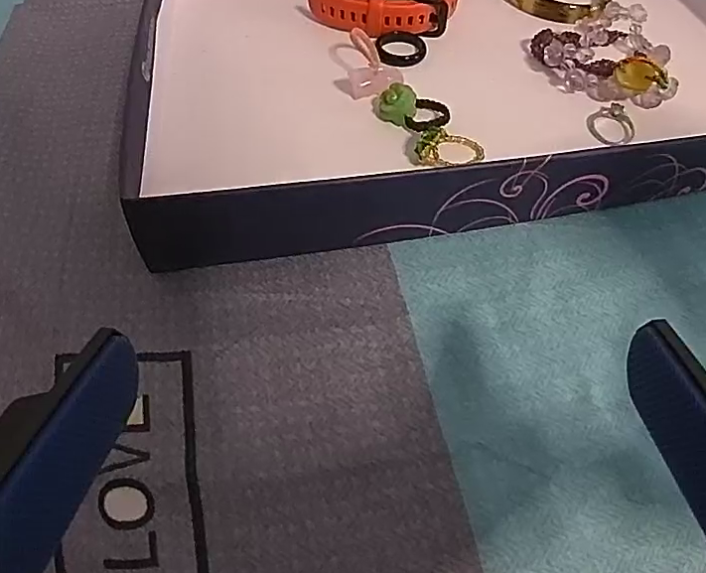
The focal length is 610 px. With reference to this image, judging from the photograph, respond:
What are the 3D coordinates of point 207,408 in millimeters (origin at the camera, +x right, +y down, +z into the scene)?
(-38, 33, 157)

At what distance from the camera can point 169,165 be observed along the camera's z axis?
0.668 feet

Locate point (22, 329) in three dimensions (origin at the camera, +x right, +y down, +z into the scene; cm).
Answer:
(-9.9, 1.7, 16.6)

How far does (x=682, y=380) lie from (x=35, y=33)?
298mm

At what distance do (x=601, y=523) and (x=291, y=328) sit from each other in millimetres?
99

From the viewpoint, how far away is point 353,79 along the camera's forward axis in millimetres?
225

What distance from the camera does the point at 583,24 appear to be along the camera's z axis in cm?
24.3

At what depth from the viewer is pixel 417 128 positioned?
0.21m

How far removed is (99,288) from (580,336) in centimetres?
14.4

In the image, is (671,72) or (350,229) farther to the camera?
(671,72)

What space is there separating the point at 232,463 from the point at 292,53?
172mm

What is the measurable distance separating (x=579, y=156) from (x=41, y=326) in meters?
0.17

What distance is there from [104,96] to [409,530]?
0.649 ft

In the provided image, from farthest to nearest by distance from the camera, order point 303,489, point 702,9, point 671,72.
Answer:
point 702,9
point 671,72
point 303,489

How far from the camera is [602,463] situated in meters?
0.15

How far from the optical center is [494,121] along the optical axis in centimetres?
22.3

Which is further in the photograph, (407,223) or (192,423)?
(407,223)

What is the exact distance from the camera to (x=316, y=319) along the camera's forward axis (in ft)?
0.57

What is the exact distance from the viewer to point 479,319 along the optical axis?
175mm

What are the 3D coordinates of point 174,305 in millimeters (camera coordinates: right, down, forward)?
(-52, 7, 175)

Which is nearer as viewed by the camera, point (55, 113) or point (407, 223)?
point (407, 223)

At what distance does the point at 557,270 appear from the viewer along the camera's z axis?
0.606ft

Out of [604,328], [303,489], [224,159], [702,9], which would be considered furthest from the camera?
[702,9]
